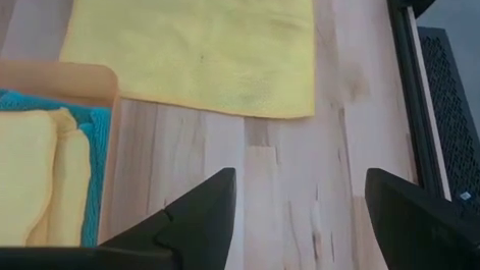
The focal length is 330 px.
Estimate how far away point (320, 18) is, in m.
0.47
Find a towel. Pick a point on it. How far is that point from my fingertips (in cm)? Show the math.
Where the fingertips would meet: pixel (302, 179), depth ≈ 10.9 cm
Towel: pixel (193, 19), depth ≈ 41.9 cm
Forward = object depth - fingertip depth = 41.9 - 10.9 = 31.0 cm
Right of the fingertips ≈ -10.9 cm
Down from the fingertips ≈ -14.9 cm
Total distance = sqrt(forward^2 + right^2 + down^2) = sqrt(31.0^2 + (-10.9)^2 + (-14.9)^2) = 36.1 cm
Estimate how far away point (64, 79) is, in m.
0.31
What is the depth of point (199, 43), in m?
0.41
